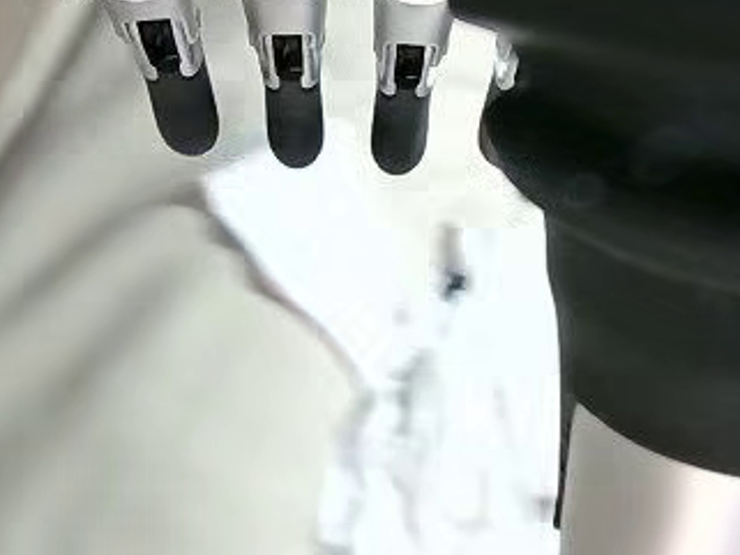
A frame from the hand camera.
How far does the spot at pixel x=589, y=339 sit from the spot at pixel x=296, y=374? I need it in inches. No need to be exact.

Approx. 15 inches

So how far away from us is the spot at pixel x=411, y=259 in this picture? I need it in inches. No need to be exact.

Approx. 21 inches

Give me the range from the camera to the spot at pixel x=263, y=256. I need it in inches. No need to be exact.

Approx. 17 inches

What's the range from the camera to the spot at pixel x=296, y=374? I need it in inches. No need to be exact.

Approx. 17 inches

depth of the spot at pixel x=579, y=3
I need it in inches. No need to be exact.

Approx. 2 inches

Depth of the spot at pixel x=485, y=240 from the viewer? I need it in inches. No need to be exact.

Approx. 26 inches

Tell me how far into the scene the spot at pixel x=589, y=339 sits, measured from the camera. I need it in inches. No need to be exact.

Approx. 3 inches

